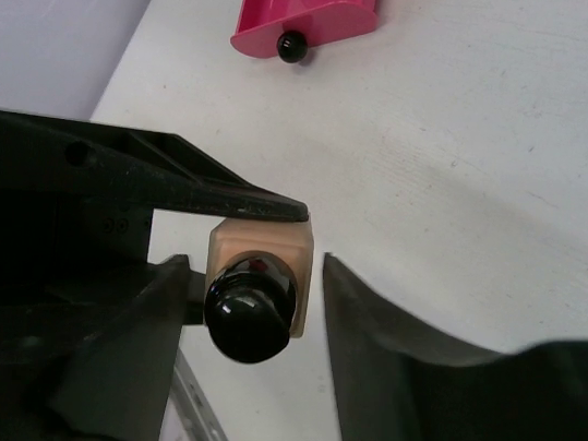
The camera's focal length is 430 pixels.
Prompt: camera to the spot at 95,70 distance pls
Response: It's about 82.8 cm away.

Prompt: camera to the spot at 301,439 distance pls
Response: It's about 31.3 cm away.

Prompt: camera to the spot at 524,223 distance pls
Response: It's about 25.7 cm away.

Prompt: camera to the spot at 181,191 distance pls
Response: It's about 14.0 cm away.

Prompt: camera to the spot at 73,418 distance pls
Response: It's about 6.1 cm away.

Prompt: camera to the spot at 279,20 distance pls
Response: It's about 40.1 cm away.

